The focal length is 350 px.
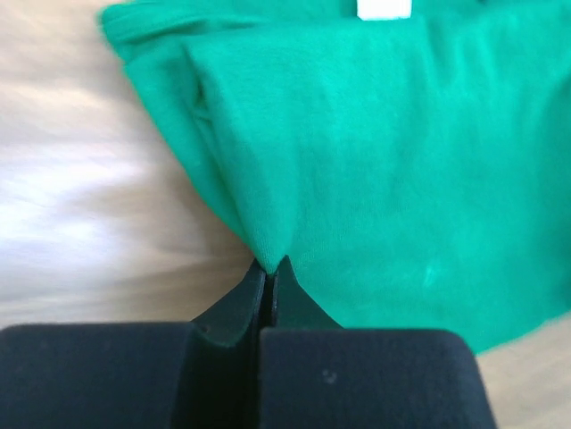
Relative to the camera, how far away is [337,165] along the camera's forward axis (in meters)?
0.165

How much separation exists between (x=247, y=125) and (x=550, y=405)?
28.0cm

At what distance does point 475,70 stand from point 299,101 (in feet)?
0.358

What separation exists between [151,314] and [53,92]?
0.097 metres

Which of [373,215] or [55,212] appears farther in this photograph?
[373,215]

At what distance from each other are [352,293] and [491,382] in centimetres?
13.1

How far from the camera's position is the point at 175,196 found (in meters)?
0.151

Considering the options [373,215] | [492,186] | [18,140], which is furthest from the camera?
[492,186]

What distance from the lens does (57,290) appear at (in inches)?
5.38

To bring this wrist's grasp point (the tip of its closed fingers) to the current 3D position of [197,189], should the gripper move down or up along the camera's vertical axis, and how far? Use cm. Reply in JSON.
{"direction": "up", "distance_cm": 3.1}

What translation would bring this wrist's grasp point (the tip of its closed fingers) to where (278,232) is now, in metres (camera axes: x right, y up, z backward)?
(0.003, 0.013, 0.002)

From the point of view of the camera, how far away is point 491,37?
7.63 inches

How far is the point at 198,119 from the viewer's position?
147 millimetres

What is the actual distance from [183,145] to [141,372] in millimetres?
128

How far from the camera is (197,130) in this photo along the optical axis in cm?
14.8

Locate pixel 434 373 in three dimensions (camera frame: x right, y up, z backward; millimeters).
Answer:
(13, -14, -31)

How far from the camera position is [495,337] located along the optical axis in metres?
0.215

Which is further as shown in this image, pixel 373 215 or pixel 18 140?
pixel 373 215

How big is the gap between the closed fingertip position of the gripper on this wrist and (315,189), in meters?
0.039

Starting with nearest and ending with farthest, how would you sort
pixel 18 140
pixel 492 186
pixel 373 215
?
pixel 18 140 → pixel 373 215 → pixel 492 186

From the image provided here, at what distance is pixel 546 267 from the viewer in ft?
0.742

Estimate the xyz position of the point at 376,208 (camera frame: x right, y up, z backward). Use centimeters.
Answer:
(4.4, 0.5, -17.4)

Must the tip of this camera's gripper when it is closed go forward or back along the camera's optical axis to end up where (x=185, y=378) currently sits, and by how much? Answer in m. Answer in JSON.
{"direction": "back", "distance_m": 0.112}

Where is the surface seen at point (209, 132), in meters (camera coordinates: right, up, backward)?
(-0.033, 0.036, -0.147)

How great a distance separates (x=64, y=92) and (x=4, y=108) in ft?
0.069

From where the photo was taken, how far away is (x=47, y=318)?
0.446 ft
